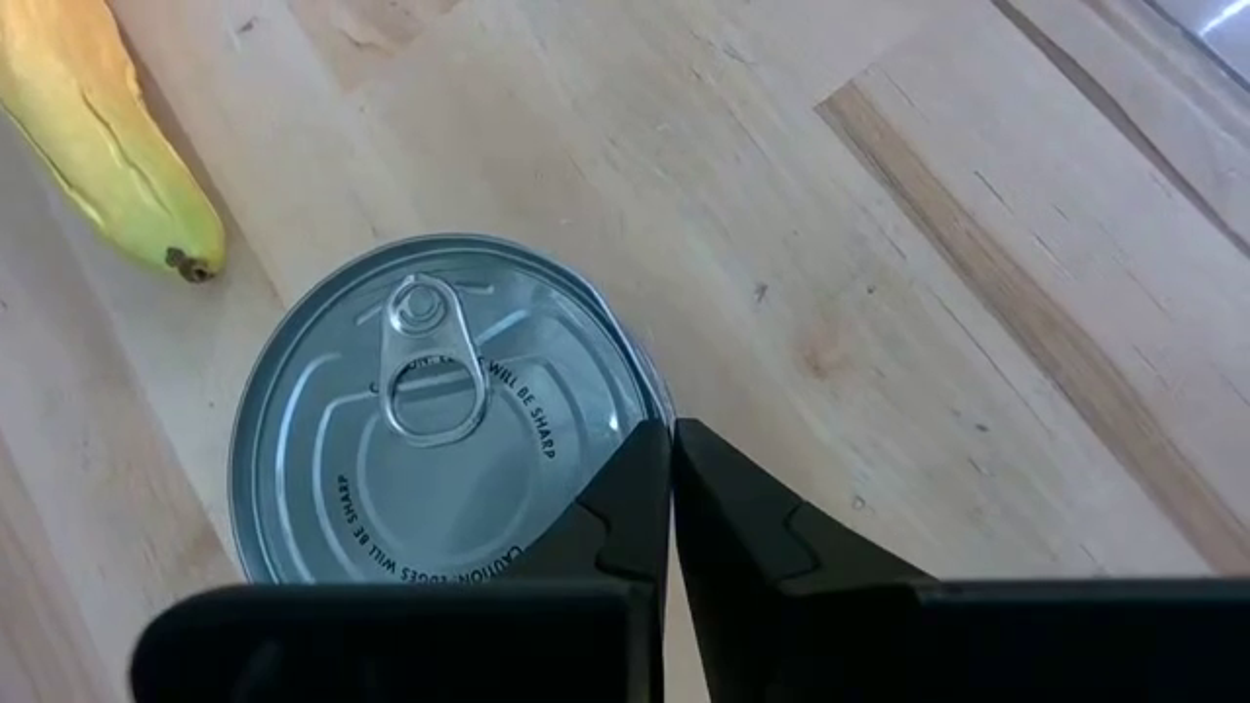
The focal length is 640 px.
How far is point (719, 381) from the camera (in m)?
0.139
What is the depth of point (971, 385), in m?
0.130
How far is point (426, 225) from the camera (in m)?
0.157
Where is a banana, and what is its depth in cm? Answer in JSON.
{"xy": [71, 96], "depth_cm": 14.6}
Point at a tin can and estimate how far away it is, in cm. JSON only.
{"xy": [454, 383], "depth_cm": 11.8}
